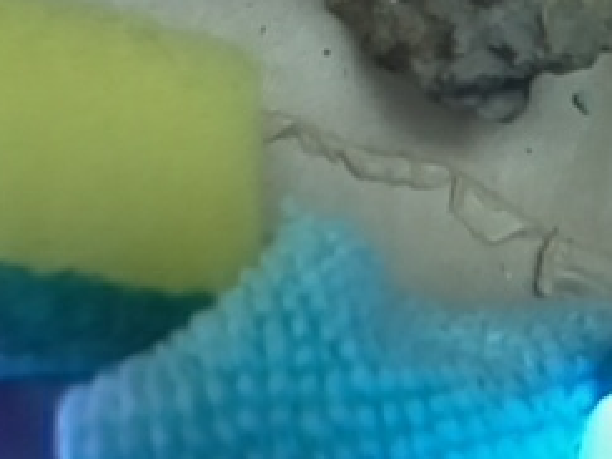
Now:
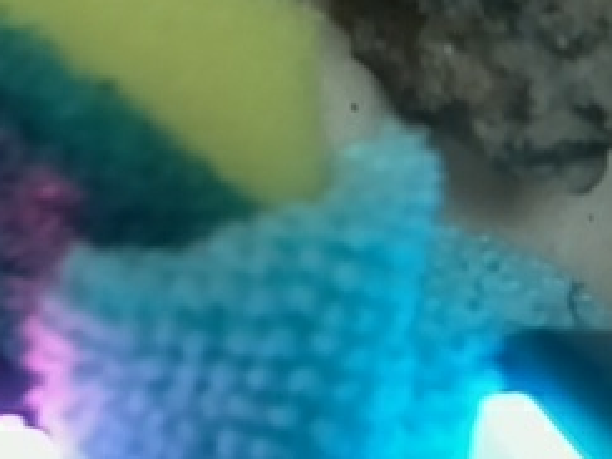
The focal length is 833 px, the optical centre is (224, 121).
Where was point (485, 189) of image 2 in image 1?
[437, 121]
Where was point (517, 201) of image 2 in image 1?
[465, 135]
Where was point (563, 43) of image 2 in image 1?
out of view
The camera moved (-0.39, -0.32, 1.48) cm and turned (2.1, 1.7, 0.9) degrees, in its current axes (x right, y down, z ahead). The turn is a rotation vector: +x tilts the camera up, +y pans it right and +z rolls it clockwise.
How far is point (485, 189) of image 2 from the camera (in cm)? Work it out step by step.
In image 1: (437, 121)
Lens distortion: small
Corrected for the turn = (437, 121) rotated by (-2.1, -1.7, -0.9) degrees = (411, 148)
Shift in x = 411 - 485 = -74 px
Pixels from centre = 411 - 224 = 187 px
Depth = (focal length * move right - pixels from centre * move ahead) / shift = (833 * (-0.39) - 187 * 1.48) / (-74) = (-324.87 - 276.76) / (-74) = -601.63 / (-74) = 8.1 cm
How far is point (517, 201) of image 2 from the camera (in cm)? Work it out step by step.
In image 1: (465, 135)
Lens distortion: small
Corrected for the turn = (465, 135) rotated by (-2.1, -1.7, -0.9) degrees = (439, 162)
Shift in x = 439 - 517 = -78 px
Pixels from centre = 439 - 224 = 215 px
Depth = (focal length * move right - pixels from centre * move ahead) / shift = (833 * (-0.39) - 215 * 1.48) / (-78) = (-324.87 - 318.2) / (-78) = -643.07 / (-78) = 8.2 cm
